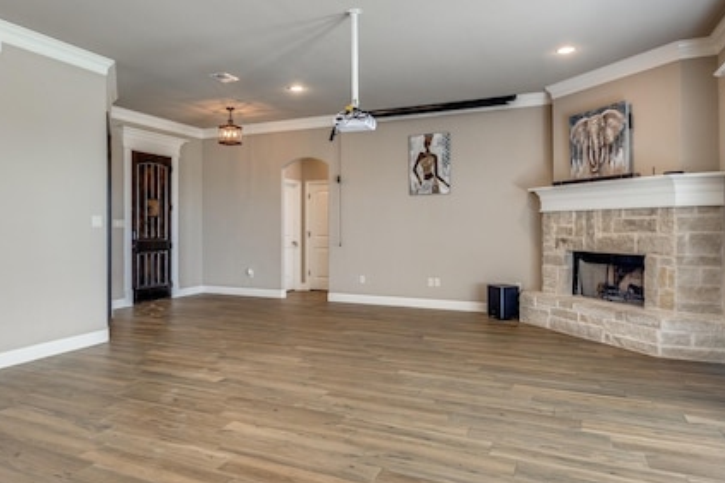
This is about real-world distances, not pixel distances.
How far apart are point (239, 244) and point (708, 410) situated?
6.92 meters

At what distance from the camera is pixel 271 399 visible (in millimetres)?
3585

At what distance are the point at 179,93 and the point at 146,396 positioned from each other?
13.8ft

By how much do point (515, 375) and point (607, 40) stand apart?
3279 mm

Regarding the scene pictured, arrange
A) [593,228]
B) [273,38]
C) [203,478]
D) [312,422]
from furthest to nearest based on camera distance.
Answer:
1. [593,228]
2. [273,38]
3. [312,422]
4. [203,478]

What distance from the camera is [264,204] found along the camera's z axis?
8.65 m

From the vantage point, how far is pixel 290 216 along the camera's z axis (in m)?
9.54

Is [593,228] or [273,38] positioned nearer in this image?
[273,38]

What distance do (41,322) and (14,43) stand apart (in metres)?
2.55

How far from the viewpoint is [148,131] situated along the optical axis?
25.4ft

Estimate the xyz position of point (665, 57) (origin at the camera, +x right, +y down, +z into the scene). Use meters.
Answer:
(2.95, -1.82, 5.31)

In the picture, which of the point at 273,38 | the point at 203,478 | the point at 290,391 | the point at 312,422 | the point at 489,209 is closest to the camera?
the point at 203,478

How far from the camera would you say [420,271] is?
7771 mm

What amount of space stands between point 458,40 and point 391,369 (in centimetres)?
311

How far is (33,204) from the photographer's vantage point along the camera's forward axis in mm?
4371

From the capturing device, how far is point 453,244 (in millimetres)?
7586

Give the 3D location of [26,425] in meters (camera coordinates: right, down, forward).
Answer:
(-2.09, 1.14, 2.97)

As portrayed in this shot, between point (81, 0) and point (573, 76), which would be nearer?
point (81, 0)

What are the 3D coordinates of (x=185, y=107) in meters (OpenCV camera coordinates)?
(-2.59, -1.96, 7.10)

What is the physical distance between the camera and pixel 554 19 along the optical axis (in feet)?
14.7

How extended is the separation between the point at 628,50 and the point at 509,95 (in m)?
1.78

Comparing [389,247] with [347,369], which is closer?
[347,369]

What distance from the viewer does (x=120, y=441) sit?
282cm
